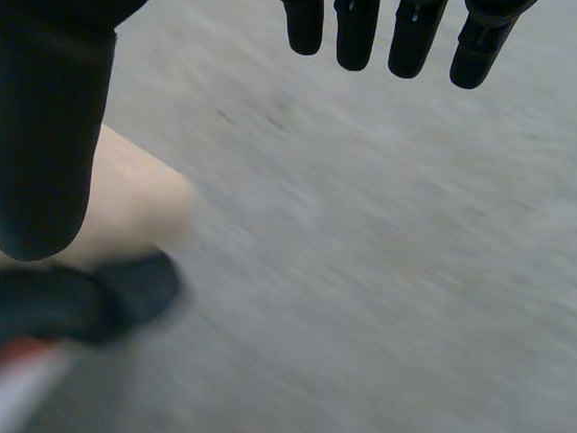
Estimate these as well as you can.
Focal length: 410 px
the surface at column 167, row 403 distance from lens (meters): 0.696
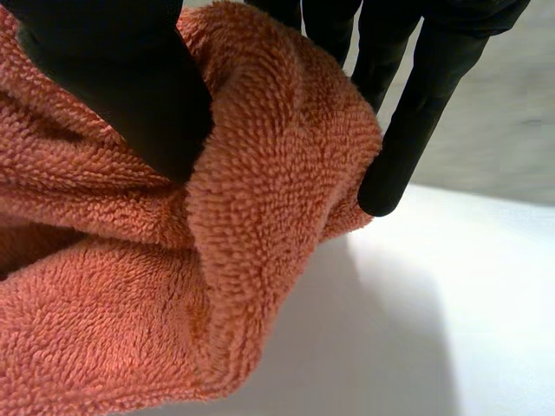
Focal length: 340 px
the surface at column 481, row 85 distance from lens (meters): 0.453
